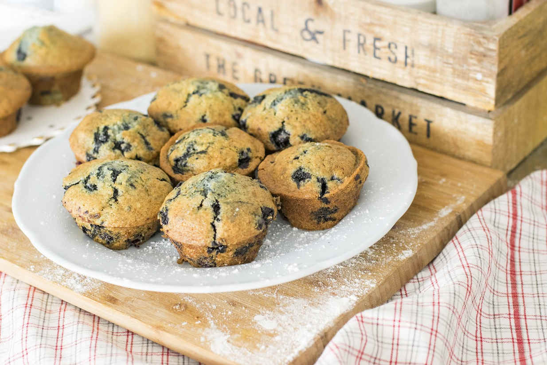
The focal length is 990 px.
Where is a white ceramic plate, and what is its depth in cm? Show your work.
Pixel: (278, 243)
Opposite edges: (26, 234), (412, 199)
Size in the image = √((412 - 26)² + (234 - 199)²) = 388 px
Physical size ≈ 25.5 cm
Distance = focal length × physical size / size in the image = 990 × 25.5 / 388 = 65.1 cm
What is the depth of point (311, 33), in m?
0.805
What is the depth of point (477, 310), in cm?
62.3
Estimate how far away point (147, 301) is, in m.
0.626
